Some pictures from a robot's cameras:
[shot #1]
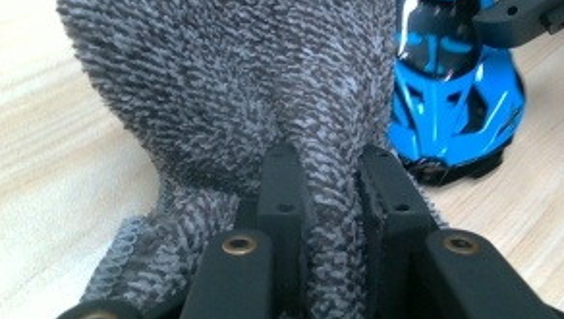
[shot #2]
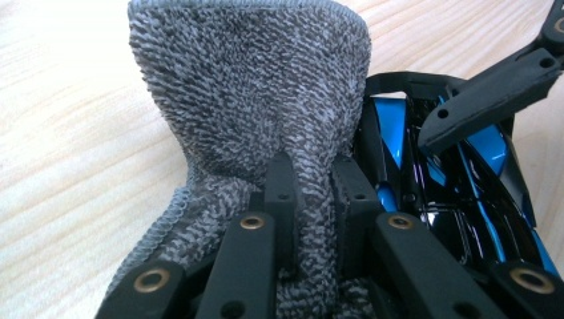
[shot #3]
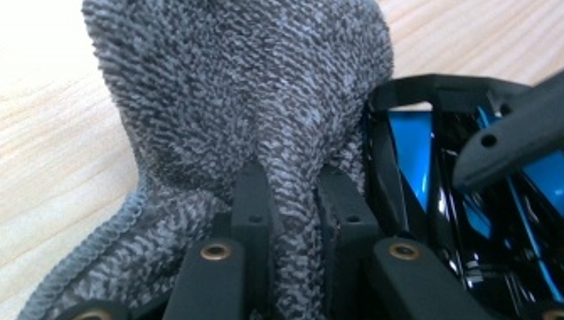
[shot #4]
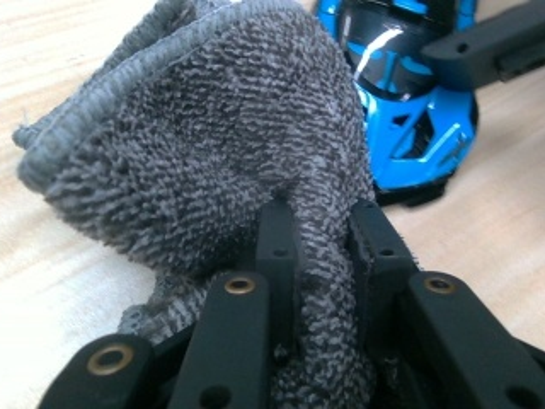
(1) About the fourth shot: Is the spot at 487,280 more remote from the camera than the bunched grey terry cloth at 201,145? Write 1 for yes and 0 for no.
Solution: 1
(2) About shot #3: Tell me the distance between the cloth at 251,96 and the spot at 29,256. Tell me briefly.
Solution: The distance is about 8.2 cm.
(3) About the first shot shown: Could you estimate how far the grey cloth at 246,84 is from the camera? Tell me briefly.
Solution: It's about 8.5 cm away.
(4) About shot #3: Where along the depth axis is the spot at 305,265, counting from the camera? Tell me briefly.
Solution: Depth: 7.7 cm.
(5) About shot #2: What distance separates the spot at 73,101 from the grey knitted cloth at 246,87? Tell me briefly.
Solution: Around 10.0 cm.
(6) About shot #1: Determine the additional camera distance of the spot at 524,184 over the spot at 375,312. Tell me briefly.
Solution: It's 8.6 cm deeper.
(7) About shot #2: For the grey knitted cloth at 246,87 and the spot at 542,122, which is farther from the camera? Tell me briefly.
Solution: The more distant is the spot at 542,122.
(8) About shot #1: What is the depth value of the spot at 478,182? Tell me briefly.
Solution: 15.8 cm or so.
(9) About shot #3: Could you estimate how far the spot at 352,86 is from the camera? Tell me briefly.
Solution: Roughly 9.4 cm.
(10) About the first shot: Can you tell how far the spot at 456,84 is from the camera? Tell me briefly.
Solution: Roughly 15.2 cm.
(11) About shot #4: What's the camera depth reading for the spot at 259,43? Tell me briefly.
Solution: I'd estimate 7.8 cm.
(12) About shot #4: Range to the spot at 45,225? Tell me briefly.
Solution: Roughly 12.1 cm.
